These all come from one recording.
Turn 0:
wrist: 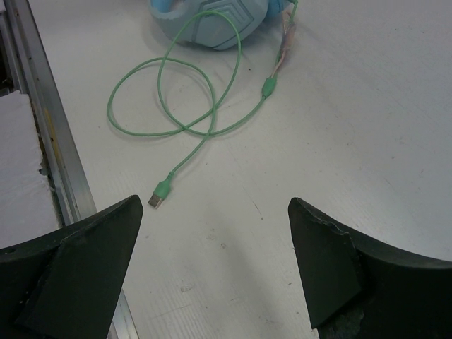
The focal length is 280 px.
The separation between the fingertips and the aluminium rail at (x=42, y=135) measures 33.8 centimeters.
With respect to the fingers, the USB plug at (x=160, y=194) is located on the left.
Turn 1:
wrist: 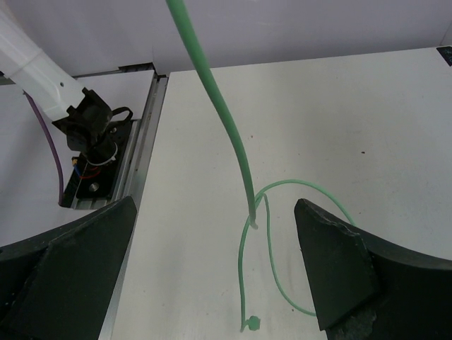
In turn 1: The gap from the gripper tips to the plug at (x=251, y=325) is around 28.9 centimeters.
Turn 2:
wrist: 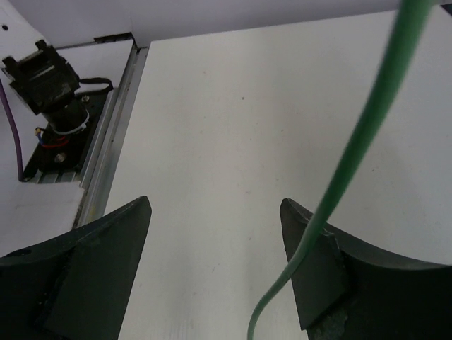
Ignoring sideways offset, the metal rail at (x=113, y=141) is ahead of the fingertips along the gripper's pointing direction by 26.9 centimeters.
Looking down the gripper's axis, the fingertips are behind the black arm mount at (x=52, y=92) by 26.3 centimeters.
